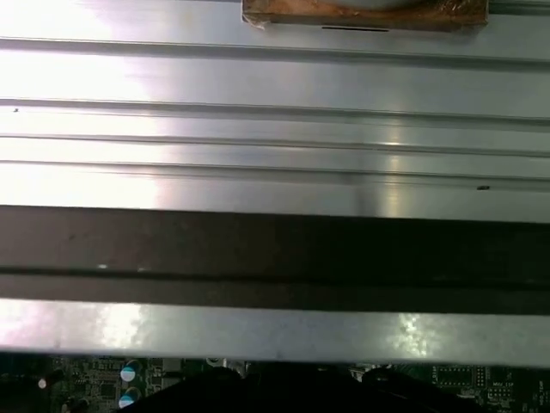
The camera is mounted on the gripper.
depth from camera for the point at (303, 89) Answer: 225 millimetres.
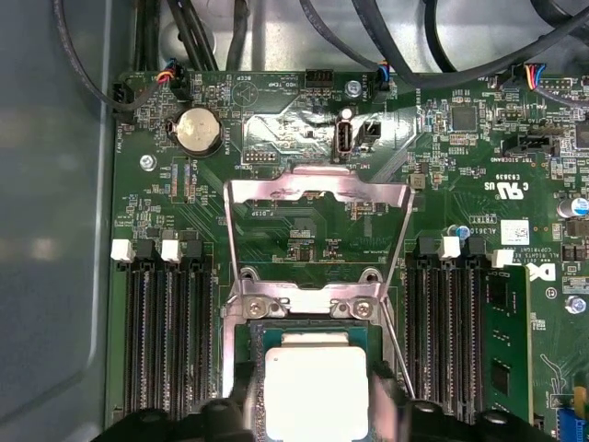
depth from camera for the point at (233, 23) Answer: 189 millimetres.
